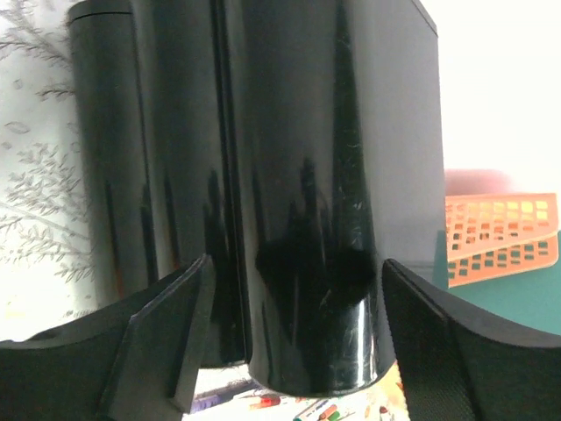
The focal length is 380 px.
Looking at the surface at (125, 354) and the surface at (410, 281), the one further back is the surface at (410, 281).
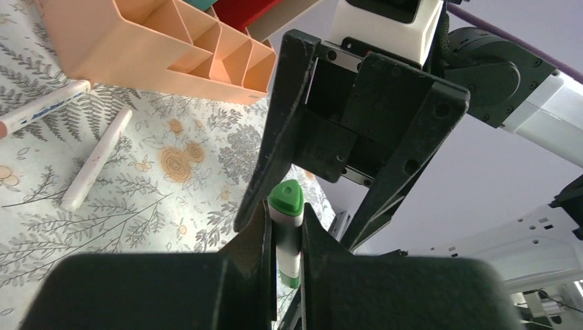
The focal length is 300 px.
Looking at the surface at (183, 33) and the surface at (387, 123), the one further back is the surface at (183, 33).
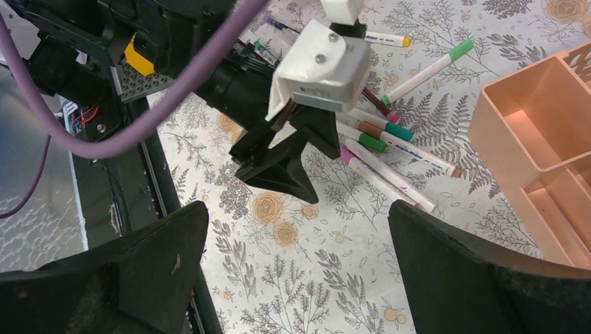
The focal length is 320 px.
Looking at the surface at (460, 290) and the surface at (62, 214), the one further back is the surface at (62, 214).
